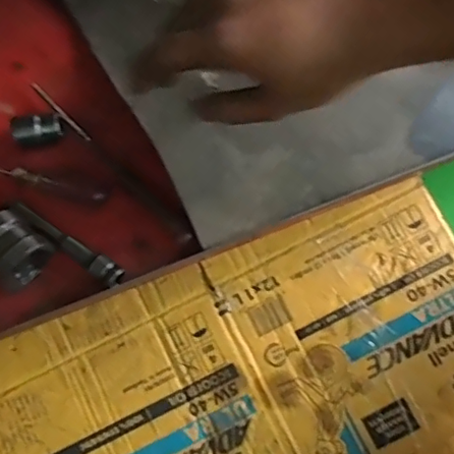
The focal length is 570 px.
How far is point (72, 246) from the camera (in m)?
0.468
